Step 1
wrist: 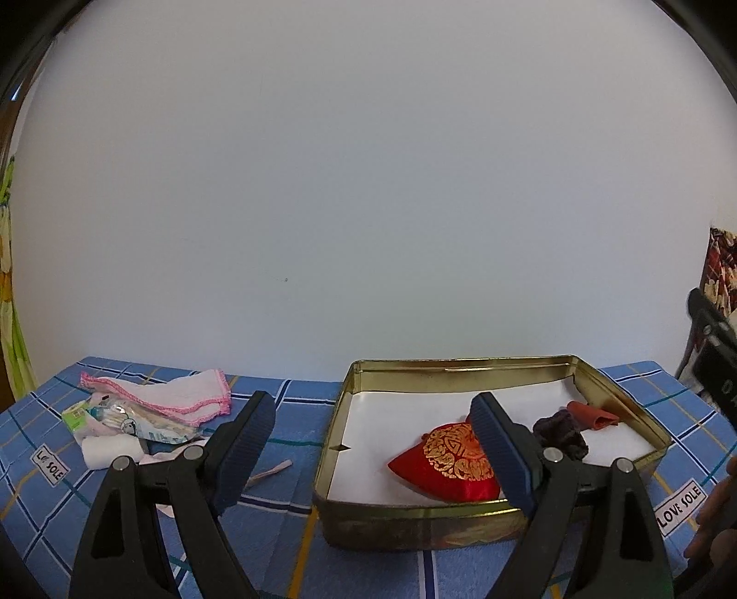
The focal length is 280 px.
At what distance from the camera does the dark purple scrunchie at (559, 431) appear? Along the camera's viewing axis, the dark purple scrunchie at (559, 431) is 17.2 cm out.
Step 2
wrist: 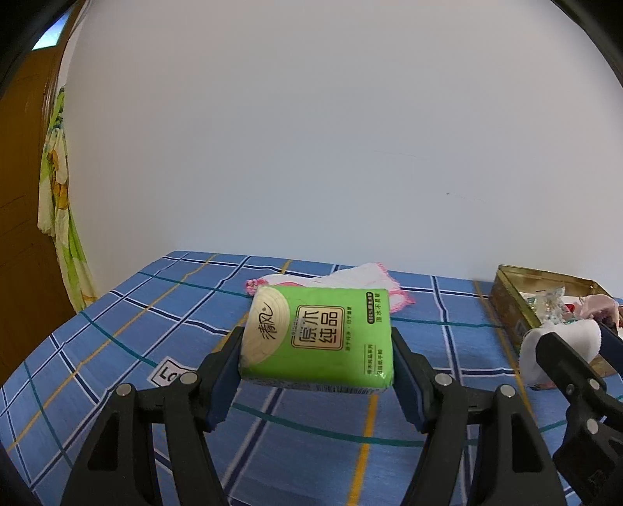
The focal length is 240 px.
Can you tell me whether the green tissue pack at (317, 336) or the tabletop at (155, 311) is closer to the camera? Of the green tissue pack at (317, 336) and the tabletop at (155, 311), nearest the camera position is the green tissue pack.
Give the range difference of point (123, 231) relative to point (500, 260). How much farther point (123, 231) is than point (500, 260) from the camera: 21.4 cm.
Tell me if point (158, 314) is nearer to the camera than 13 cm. no
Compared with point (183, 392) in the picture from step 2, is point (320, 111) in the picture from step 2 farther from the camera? yes
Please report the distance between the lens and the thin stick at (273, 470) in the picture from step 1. The thin stick at (273, 470) in the picture from step 1 has a depth from the camera of 20.8 cm.
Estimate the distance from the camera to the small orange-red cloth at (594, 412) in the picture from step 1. The depth of the small orange-red cloth at (594, 412) in the picture from step 1 is 18.8 cm.
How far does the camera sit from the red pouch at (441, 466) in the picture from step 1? Looking through the camera, the red pouch at (441, 466) in the picture from step 1 is about 17.2 cm away.
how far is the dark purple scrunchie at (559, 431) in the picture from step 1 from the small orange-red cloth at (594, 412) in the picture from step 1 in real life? In the real scene, the small orange-red cloth at (594, 412) in the picture from step 1 and the dark purple scrunchie at (559, 431) in the picture from step 1 are separated by 5.9 cm, point to point.
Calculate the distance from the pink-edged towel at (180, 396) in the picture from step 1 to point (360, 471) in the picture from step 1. The segment joining the pink-edged towel at (180, 396) in the picture from step 1 and point (360, 471) in the picture from step 1 has a length of 24.0 cm.
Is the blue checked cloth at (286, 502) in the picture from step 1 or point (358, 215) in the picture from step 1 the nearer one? Weighing the blue checked cloth at (286, 502) in the picture from step 1 against point (358, 215) in the picture from step 1 for camera distance, the nearer is the blue checked cloth at (286, 502) in the picture from step 1.
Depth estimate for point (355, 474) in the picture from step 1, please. Seen from the camera, point (355, 474) in the picture from step 1 lies at a depth of 20.1 cm.
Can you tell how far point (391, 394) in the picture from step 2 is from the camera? The estimated depth of point (391, 394) in the picture from step 2 from the camera is 17.6 cm.
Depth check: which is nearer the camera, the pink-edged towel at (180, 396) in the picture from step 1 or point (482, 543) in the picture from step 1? Between the pink-edged towel at (180, 396) in the picture from step 1 and point (482, 543) in the picture from step 1, the one that comes first in depth is point (482, 543) in the picture from step 1.
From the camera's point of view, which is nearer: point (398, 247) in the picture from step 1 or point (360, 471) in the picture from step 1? Out of point (398, 247) in the picture from step 1 and point (360, 471) in the picture from step 1, closest to the camera is point (360, 471) in the picture from step 1.
